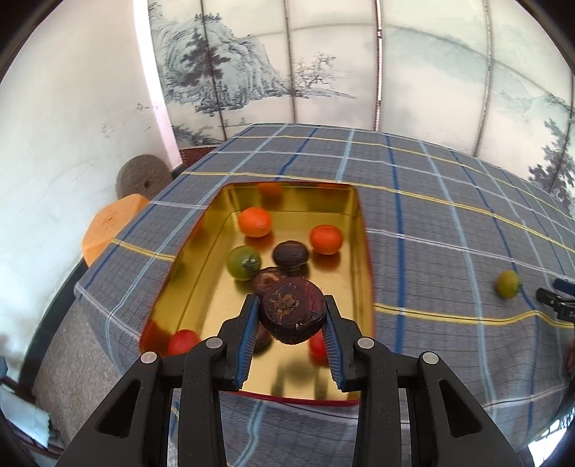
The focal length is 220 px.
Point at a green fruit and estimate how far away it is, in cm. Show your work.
Position in the image: (243, 261)
Opposite edges: (243, 245), (243, 281)
Apparent size = 281 - 245 = 36 px
Real size ≈ 3.6 cm
Distance from the camera = focal length · real size / apparent size = 220 · 3.6 / 36 = 22.0 cm
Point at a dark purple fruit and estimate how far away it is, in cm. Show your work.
Position in the image: (292, 309)
Opposite edges: (263, 326), (323, 294)
Apparent size = √((323 - 263)² + (326 - 294)²) = 68 px
Real size ≈ 3.5 cm
Distance from the camera = focal length · real size / apparent size = 220 · 3.5 / 68 = 11.3 cm
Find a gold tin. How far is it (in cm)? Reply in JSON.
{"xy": [202, 294], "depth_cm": 22.2}
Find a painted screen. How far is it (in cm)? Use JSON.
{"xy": [323, 60], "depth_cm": 75.5}
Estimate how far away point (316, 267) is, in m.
0.238
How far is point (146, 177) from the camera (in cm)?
128.3
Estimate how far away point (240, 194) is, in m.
0.291
